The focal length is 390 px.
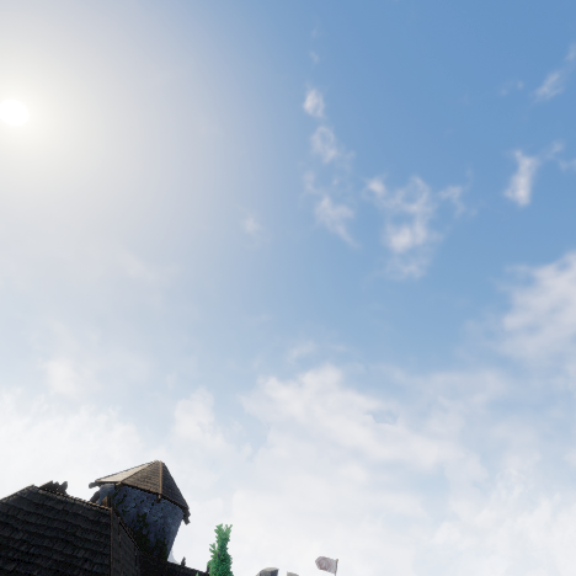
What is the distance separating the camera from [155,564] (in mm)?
23147

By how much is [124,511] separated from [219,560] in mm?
10717

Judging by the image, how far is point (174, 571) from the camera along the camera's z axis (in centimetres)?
2344

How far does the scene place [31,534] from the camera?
13.2 metres

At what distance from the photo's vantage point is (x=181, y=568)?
23.7 m

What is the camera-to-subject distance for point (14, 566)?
12.2 meters

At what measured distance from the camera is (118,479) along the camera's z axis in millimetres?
25009

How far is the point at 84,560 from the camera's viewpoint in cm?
1289

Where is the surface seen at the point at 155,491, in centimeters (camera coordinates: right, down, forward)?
(-765, 1175, 2438)

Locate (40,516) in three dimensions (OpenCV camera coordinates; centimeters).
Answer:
(-803, 733, 1380)

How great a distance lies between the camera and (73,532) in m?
13.6

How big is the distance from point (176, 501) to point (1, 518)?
13.2 meters

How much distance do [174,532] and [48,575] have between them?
14.4 m

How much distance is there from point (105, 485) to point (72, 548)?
13.5m

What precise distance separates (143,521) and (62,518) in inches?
448

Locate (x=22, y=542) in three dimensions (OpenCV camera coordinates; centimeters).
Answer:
(-801, 762, 1294)

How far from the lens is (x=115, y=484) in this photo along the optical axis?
2486 centimetres
